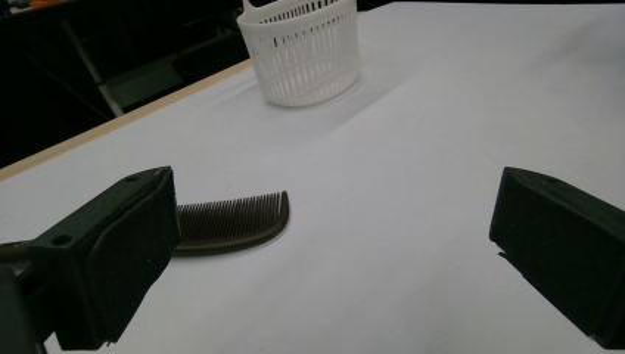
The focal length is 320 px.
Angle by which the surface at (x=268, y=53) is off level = 82°
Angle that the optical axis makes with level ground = 38°
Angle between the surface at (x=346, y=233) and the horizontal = 0°
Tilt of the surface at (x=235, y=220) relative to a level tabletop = 3°
